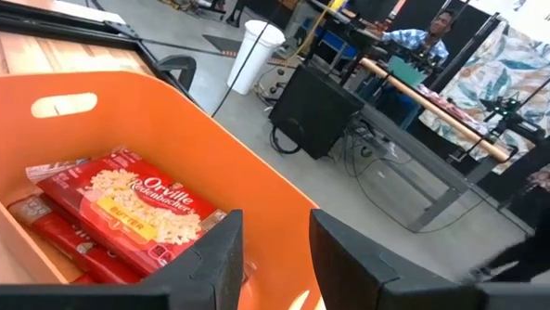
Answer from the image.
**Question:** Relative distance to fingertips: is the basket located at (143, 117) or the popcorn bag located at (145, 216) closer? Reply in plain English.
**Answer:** Closest is the popcorn bag.

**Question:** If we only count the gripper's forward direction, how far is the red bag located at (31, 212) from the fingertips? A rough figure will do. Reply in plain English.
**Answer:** About 13 centimeters along the axis.

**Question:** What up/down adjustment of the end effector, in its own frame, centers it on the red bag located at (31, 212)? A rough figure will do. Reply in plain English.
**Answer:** The up/down offset of the red bag located at (31, 212) from the tool axis, in the tool frame, is 7 centimeters down.

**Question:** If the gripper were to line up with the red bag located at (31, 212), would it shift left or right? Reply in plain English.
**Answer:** From what I can see, left.

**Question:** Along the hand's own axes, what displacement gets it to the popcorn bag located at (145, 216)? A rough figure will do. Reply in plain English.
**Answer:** The gripper should go 11 centimeters left, 8 centimeters down and 14 centimeters forward.

